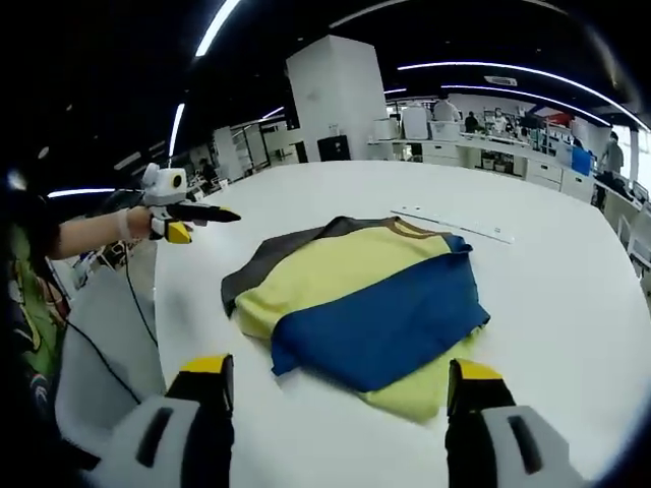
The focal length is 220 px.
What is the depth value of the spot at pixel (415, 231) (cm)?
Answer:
39.7 cm
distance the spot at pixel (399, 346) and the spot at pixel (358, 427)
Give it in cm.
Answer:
8.9 cm
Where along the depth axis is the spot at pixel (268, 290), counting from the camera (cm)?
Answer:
26.4 cm
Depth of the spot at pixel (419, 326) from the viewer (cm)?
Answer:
20.6 cm
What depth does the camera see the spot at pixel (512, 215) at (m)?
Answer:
0.395 m
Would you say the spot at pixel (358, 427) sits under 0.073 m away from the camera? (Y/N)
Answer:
N
